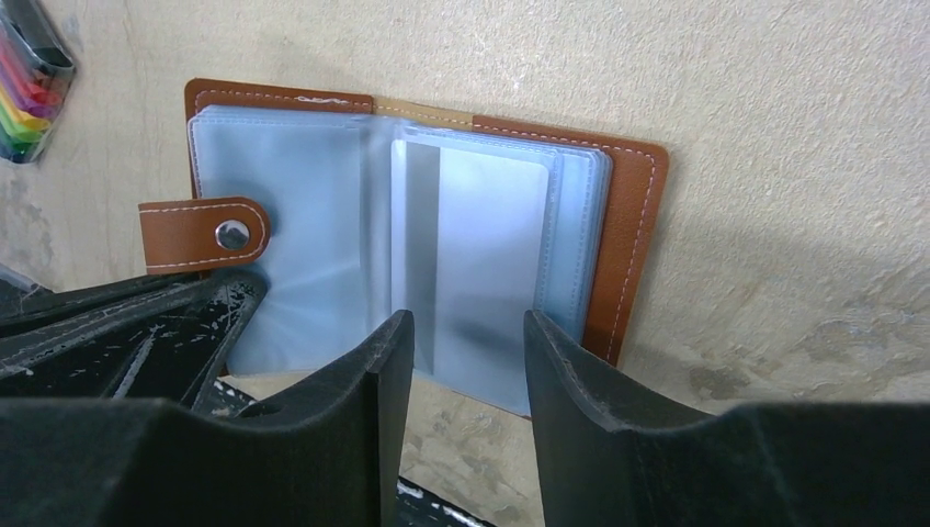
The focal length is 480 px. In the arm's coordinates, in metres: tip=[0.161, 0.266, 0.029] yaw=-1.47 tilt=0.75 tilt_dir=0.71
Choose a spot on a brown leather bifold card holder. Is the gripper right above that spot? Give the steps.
Brown leather bifold card holder: pixel (466, 219)
Spot straight below the gripper: (484, 308)
Gap right in the image ≈ -0.006 m
Gap up in the image ≈ 0.031 m
Image right, in the arm's axes = (cos(yaw), sin(yaw)) = (cos(-1.47), sin(-1.47)) = (0.101, -0.995)
Image up, in the arm's axes = (-sin(yaw), cos(yaw)) = (0.995, 0.101)
Move = gap right × image right + gap up × image up = -0.006 × (0.101, -0.995) + 0.031 × (0.995, 0.101) = (0.030, 0.009) m
New position = tip + move = (0.161, 0.266) + (0.030, 0.009) = (0.191, 0.275) m
Distance to move = √(0.030² + 0.009²) = 0.031 m
Lined up (within 0.02 m)? 0.031 ≥ 0.02, so no
